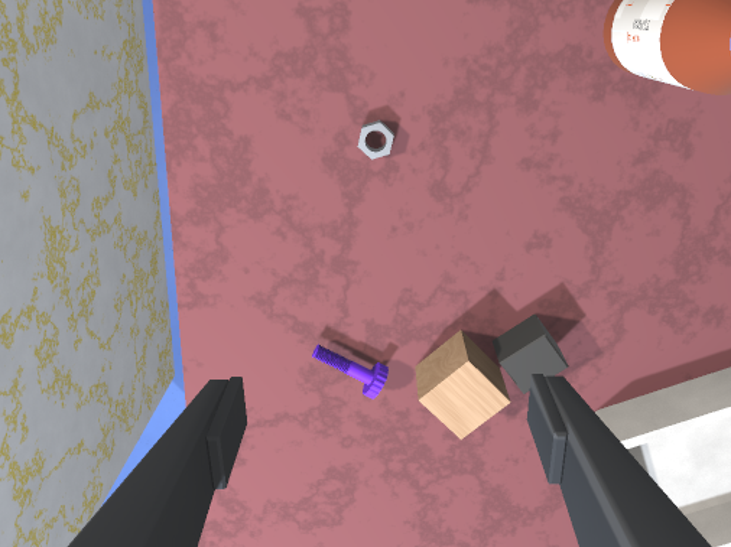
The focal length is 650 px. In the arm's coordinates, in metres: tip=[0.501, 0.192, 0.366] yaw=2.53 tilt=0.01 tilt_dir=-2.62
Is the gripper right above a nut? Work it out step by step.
Nut: at (367, 147)
Going straight down, the gripper lands at: (384, 138)
Error right in the picture ≈ -0.009 m
Error up in the picture ≈ -0.004 m
Picture right, in the arm's axes = (cos(yaw), sin(yaw)) = (cos(2.53), sin(2.53)) = (-0.819, 0.574)
Picture up, in the arm's axes = (-sin(yaw), cos(yaw)) = (-0.574, -0.819)
Move = error right * picture right + error up * picture up = -0.009 * (-0.819, 0.574) + (-0.004) * (-0.574, -0.819) = (0.010, -0.002) m
New position = tip + move = (0.501, 0.192) + (0.010, -0.002) = (0.511, 0.190) m
Distance to move = sqrt(0.010^2 + (-0.002)^2) = 0.010 m
Lined up (within 0.02 m)? 0.010 < 0.02, so yes
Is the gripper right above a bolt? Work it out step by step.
Bolt: at (356, 370)
Going straight down, the gripper lands at: (384, 138)
Error right in the picture ≈ -0.020 m
Error up in the picture ≈ -0.151 m
Picture right, in the arm's axes = (cos(yaw), sin(yaw)) = (cos(2.53), sin(2.53)) = (-0.819, 0.574)
Picture up, in the arm's axes = (-sin(yaw), cos(yaw)) = (-0.574, -0.819)
Move = error right * picture right + error up * picture up = -0.020 * (-0.819, 0.574) + (-0.151) * (-0.574, -0.819) = (0.103, 0.112) m
New position = tip + move = (0.501, 0.192) + (0.103, 0.112) = (0.604, 0.304) m
Distance to move = sqrt(0.103^2 + 0.112^2) = 0.152 m
Lined up (within 0.02 m)? 0.152 >= 0.02, so no
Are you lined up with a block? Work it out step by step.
Block: at (461, 386)
Going straight down, the gripper lands at: (384, 138)
Error right in the picture ≈ 0.048 m
Error up in the picture ≈ -0.148 m
Picture right, in the arm's axes = (cos(yaw), sin(yaw)) = (cos(2.53), sin(2.53)) = (-0.819, 0.574)
Picture up, in the arm's axes = (-sin(yaw), cos(yaw)) = (-0.574, -0.819)
Move = error right * picture right + error up * picture up = 0.048 * (-0.819, 0.574) + (-0.148) * (-0.574, -0.819) = (0.046, 0.149) m
New position = tip + move = (0.501, 0.192) + (0.046, 0.149) = (0.547, 0.341) m
Distance to move = sqrt(0.046^2 + 0.149^2) = 0.156 m
Lined up (within 0.02 m)? 0.156 >= 0.02, so no
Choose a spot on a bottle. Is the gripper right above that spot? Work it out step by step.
Bottle: at (714, 31)
Going straight down, the gripper lands at: (384, 138)
Error right in the picture ≈ 0.136 m
Error up in the picture ≈ 0.064 m
Picture right, in the arm's axes = (cos(yaw), sin(yaw)) = (cos(2.53), sin(2.53)) = (-0.819, 0.574)
Picture up, in the arm's axes = (-sin(yaw), cos(yaw)) = (-0.574, -0.819)
Move = error right * picture right + error up * picture up = 0.136 * (-0.819, 0.574) + 0.064 * (-0.574, -0.819) = (-0.148, 0.026) m
New position = tip + move = (0.501, 0.192) + (-0.148, 0.026) = (0.353, 0.218) m
Distance to move = sqrt((-0.148)^2 + 0.026^2) = 0.150 m
Lined up (within 0.02 m)? 0.150 >= 0.02, so no
